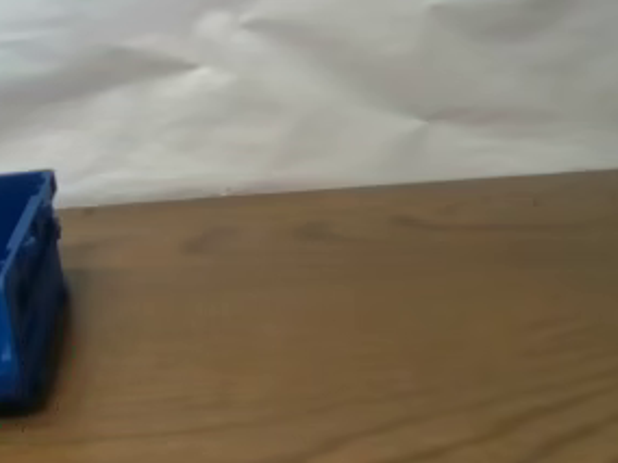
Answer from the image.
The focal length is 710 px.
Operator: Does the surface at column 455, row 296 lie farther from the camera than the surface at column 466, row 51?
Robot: No.
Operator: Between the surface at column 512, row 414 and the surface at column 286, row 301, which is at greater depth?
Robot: surface at column 286, row 301
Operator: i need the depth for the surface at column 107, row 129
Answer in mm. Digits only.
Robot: 570
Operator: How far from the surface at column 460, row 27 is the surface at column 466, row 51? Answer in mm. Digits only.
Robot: 20
